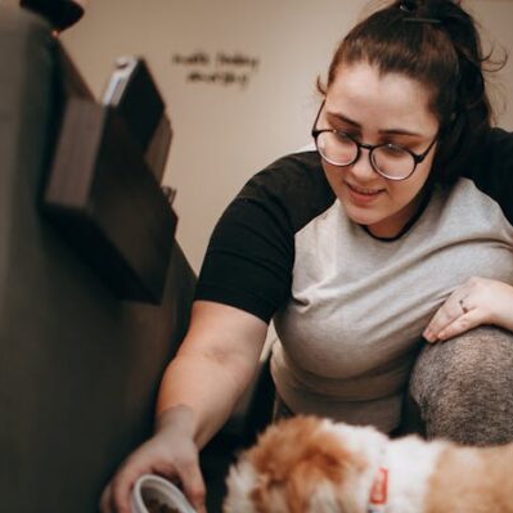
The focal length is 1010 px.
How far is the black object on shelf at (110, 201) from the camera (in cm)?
114.7
